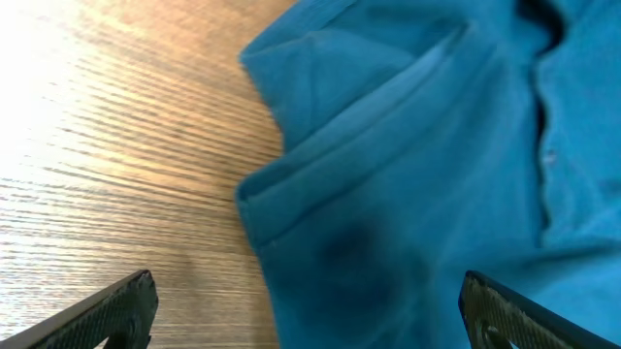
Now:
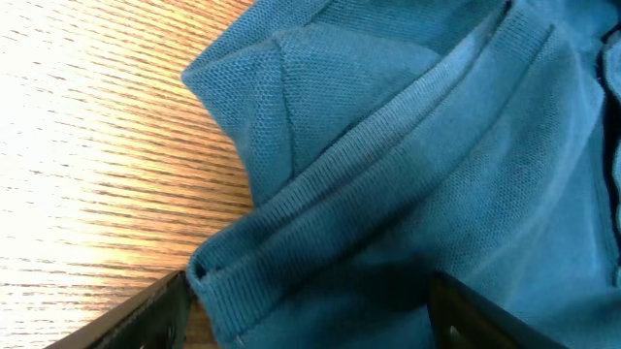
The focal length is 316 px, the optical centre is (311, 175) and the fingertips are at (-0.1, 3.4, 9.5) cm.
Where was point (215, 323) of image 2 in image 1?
[254, 232]
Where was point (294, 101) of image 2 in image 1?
[318, 80]
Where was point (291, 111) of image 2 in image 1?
[316, 88]
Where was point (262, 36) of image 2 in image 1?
[293, 34]
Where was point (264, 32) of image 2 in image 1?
[294, 31]
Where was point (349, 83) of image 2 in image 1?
[354, 71]
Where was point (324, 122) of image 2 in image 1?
[336, 97]
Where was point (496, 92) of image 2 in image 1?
[454, 85]
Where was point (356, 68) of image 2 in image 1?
[359, 61]
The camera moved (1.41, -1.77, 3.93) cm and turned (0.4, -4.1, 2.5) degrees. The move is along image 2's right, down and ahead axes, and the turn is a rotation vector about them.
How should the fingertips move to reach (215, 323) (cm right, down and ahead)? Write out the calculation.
Same point in image 1: (254, 232)
Lens distortion: small
Corrected for the turn = (254, 232) rotated by (-0.4, 4.1, -2.5) degrees = (280, 236)
Shift in y = 236 − 323 = -87 px
Pixels from centre = 236 − 175 = 61 px
Depth = (focal length × move down − pixels from centre × move ahead) / shift = (316 × (-1.77) − 61 × 3.93) / (-87) = (-559.32 − 239.73) / (-87) = -799.05 / (-87) = 9.2 cm
Right of the camera = (x − centre x) × depth / focal length = (215 − 311) × 9.2 / 316 = -2.8 cm
Down from the camera = (y − centre y) × depth / focal length = (323 − 175) × 9.2 / 316 = 4.3 cm
From the fingertips = (right, down, depth) − fingertips = (-2.8, 4.3, 9.2) − (-0.1, 3.4, 9.5) = (-2.7, 0.9, -0.3) cm
If I closed now, would that point be between the fingertips? maybe
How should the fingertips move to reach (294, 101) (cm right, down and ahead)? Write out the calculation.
Same point in image 1: (318, 80)
Lens distortion: small
Corrected for the turn = (318, 80) rotated by (-0.4, 4.1, -2.5) degrees = (337, 81)
Shift in x = 337 − 294 = 43 px
Pixels from centre = 337 − 311 = 26 px
Depth = (focal length × move right − pixels from centre × move ahead) / shift = (316 × 1.41 − 26 × 3.93) / 43 = (445.56 − 102.18) / 43 = 343.38 / 43 = 8.0 cm
Right of the camera = (x − centre x) × depth / focal length = (294 − 311) × 8.0 / 316 = -0.4 cm
Down from the camera = (y − centre y) × depth / focal length = (101 − 175) × 8.0 / 316 = -1.9 cm
From the fingertips = (right, down, depth) − fingertips = (-0.4, -1.9, 8.0) − (-0.1, 3.4, 9.5) = (-0.3, -5.3, -1.5) cm
If I closed now, would that point be between the fingertips? no
